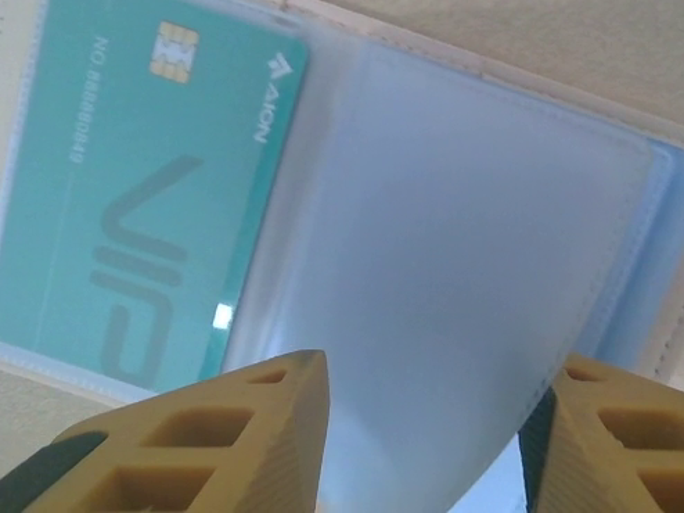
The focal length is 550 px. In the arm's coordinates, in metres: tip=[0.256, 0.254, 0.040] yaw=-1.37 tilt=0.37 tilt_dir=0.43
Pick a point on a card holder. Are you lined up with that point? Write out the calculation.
Card holder: at (474, 221)
Where the gripper would land: (431, 353)
Gap right in the picture ≈ 0.007 m
Gap up in the picture ≈ 0.025 m
Picture right, in the arm's axes = (cos(yaw), sin(yaw)) = (cos(-1.37), sin(-1.37)) = (0.199, -0.980)
Picture up, in the arm's axes = (-sin(yaw), cos(yaw)) = (0.980, 0.199)
Move = gap right · picture right + gap up · picture up = 0.007 · (0.199, -0.980) + 0.025 · (0.980, 0.199) = (0.026, -0.002) m
Goal = tip + move = (0.256, 0.254) + (0.026, -0.002) = (0.282, 0.252) m
Length of the move = √(0.026² + (-0.002)²) = 0.026 m
Lined up (within 0.02 m)? 0.026 ≥ 0.02, so no
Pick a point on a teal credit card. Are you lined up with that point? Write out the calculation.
Teal credit card: at (164, 89)
Where the gripper would land: (431, 353)
Gap right in the picture ≈ -0.059 m
Gap up in the picture ≈ 0.050 m
Picture right, in the arm's axes = (cos(yaw), sin(yaw)) = (cos(-1.37), sin(-1.37)) = (0.199, -0.980)
Picture up, in the arm's axes = (-sin(yaw), cos(yaw)) = (0.980, 0.199)
Move = gap right · picture right + gap up · picture up = -0.059 · (0.199, -0.980) + 0.050 · (0.980, 0.199) = (0.037, 0.068) m
Goal = tip + move = (0.256, 0.254) + (0.037, 0.068) = (0.293, 0.322) m
Length of the move = √(0.037² + 0.068²) = 0.077 m
Lined up (within 0.02 m)? 0.077 ≥ 0.02, so no
